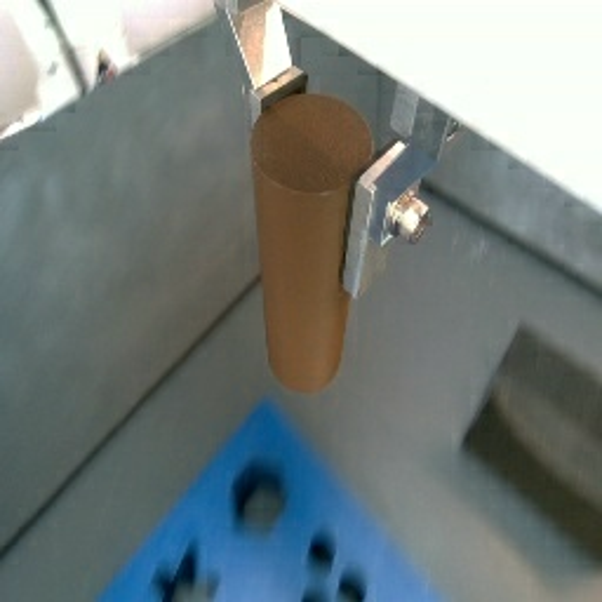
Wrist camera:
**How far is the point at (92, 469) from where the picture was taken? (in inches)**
Around 13.2 inches.

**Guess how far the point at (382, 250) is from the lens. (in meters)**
Somewhere near 0.130 meters.

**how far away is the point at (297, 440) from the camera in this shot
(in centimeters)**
29.3 centimeters, roughly.

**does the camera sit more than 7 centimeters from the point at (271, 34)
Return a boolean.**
true

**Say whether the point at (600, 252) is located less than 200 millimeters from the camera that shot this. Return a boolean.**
false

